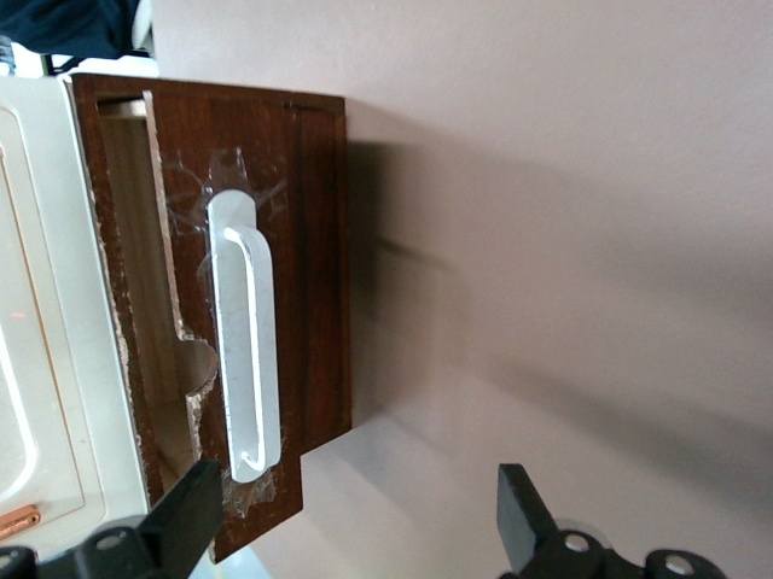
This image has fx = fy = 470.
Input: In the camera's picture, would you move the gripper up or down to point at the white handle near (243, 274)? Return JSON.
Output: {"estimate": "up"}
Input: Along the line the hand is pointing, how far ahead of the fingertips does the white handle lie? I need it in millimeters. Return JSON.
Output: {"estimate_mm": 141}
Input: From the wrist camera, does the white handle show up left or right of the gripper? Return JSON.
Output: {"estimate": "left"}
